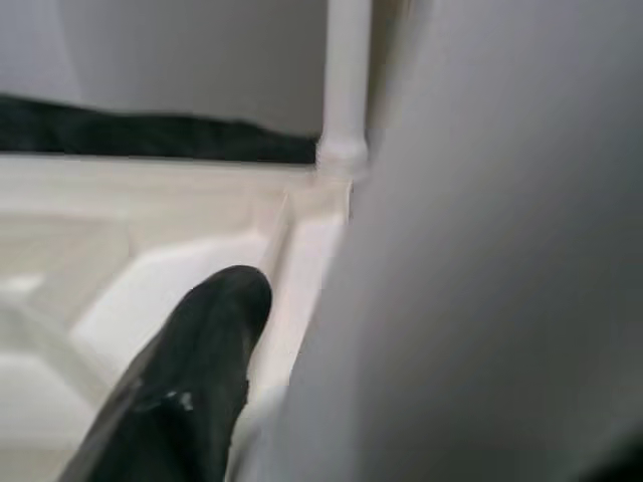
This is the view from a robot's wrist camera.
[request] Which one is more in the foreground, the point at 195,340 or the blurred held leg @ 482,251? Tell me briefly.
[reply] The point at 195,340 is closer.
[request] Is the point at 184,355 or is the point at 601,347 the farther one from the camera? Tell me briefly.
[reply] It's the point at 601,347.
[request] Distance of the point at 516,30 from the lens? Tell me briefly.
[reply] That's 0.12 m.
